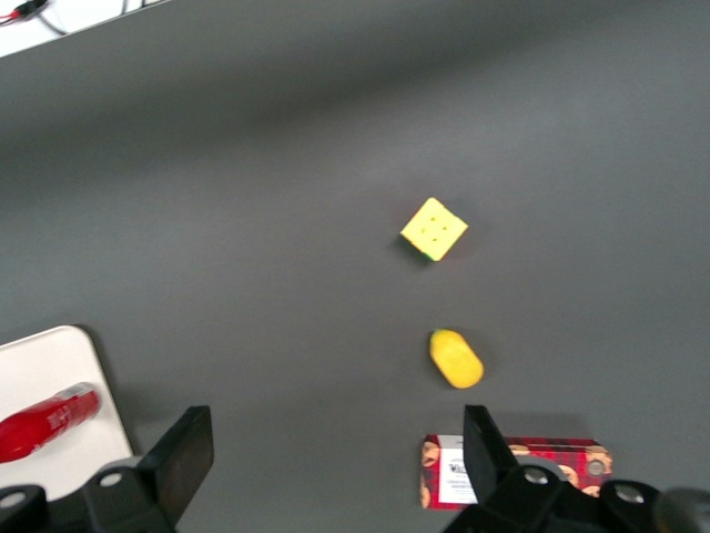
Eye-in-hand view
Can you tell me whether the point at x=488, y=422 or the point at x=587, y=29 is closer to the camera? the point at x=488, y=422
Work out which of the point at x=686, y=511 and the bottle near x=46, y=423 is closer to the camera. the point at x=686, y=511
Q: distance between the bottle near x=46, y=423 and the point at x=686, y=511? 62.4 centimetres
how far away is the point at x=138, y=406 from the camera in this shot 59.9 centimetres
